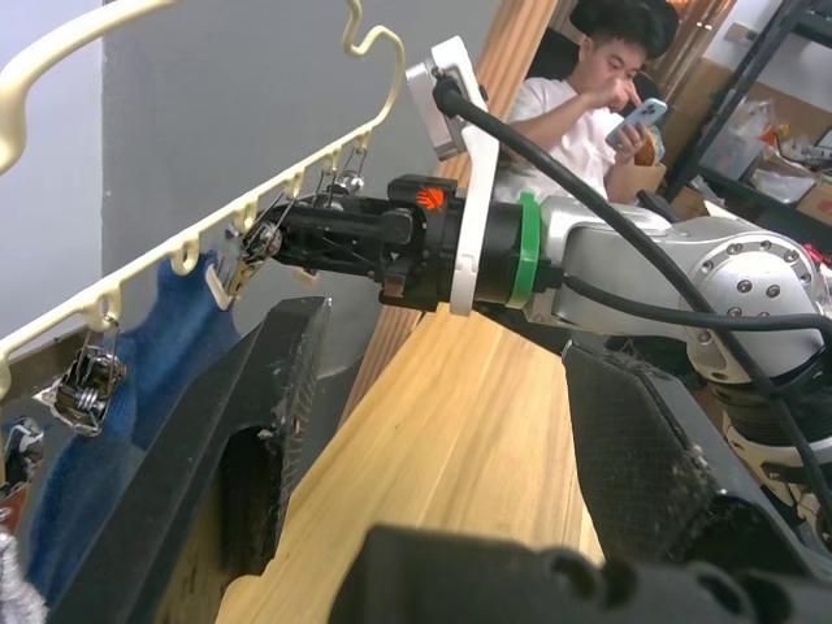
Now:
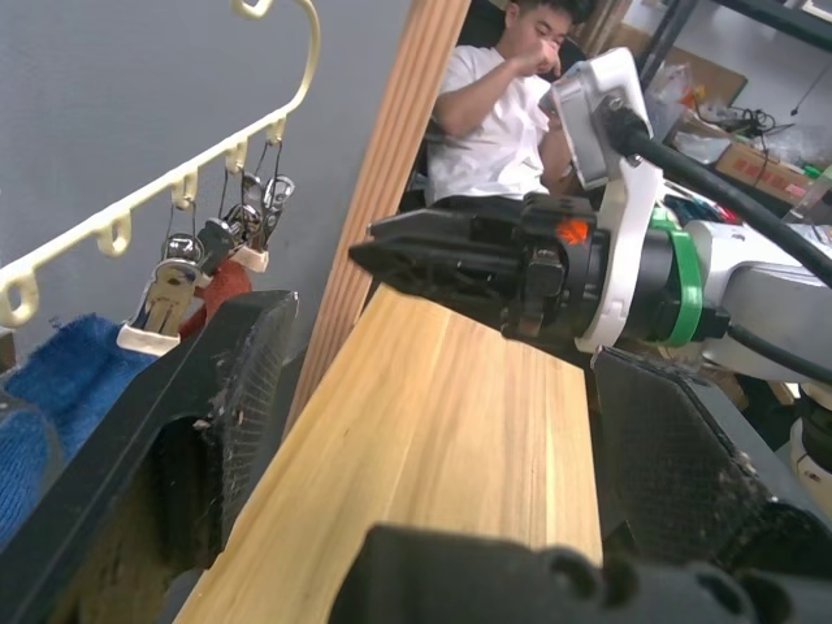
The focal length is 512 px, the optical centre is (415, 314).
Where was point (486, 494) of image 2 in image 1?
[523, 498]
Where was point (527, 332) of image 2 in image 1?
moved
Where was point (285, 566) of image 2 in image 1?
[332, 537]
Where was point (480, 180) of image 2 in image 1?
hidden
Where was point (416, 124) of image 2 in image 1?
hidden
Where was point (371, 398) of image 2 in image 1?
[421, 399]
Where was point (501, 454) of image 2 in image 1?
[541, 464]
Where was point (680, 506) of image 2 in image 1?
on the gripper
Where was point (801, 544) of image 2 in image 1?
on the gripper
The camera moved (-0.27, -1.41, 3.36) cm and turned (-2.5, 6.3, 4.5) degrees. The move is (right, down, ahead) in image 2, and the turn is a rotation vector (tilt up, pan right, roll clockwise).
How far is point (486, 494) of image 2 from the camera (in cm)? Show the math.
Same point in image 1: (523, 498)
Lens distortion: small
Without the rotation = (523, 498) rotated by (2.5, -6.3, -4.5) degrees = (477, 464)
Disparity in y = 464 - 494 = -30 px
Pixels from centre = 464 - 314 = 150 px
Depth = (focal length · move down - pixels from centre · move ahead) / disparity = (512 · (-1.41) - 150 · 3.36) / (-30) = (-721.92 - 504) / (-30) = -1225.92 / (-30) = 40.9 cm
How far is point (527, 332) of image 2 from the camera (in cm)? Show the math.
Same point in image 1: it moved, so can't triangulate
Estimated depth ≈ 19.7 cm
